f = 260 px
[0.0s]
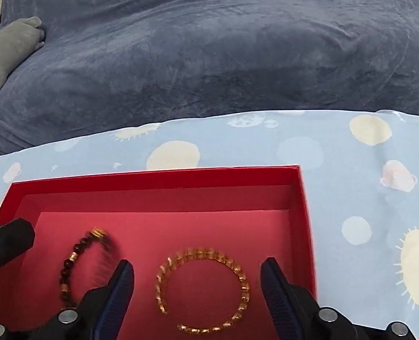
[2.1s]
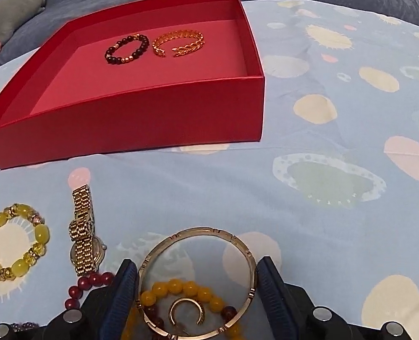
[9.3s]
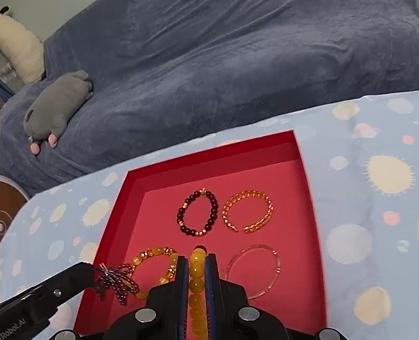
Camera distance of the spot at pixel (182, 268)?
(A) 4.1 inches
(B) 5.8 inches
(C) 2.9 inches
(A)
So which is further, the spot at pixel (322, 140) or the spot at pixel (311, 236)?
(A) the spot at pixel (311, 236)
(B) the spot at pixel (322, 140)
(B)
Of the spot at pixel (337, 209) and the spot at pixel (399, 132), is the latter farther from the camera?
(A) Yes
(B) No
(A)
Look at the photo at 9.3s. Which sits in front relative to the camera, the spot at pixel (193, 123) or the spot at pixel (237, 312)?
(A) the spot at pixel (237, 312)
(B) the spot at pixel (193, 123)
(A)
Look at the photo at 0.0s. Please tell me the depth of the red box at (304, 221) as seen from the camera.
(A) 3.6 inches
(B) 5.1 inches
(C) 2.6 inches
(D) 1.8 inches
(B)
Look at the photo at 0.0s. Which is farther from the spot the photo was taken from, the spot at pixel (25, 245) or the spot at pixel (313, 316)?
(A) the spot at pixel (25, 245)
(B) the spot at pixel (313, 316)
(A)
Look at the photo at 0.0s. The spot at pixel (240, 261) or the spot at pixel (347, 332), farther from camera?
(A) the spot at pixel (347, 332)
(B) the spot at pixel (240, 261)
(B)
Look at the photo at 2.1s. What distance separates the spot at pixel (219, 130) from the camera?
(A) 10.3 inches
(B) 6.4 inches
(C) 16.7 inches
(B)
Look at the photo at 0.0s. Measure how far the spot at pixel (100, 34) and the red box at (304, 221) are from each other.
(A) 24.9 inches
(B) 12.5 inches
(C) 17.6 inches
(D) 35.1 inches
(D)
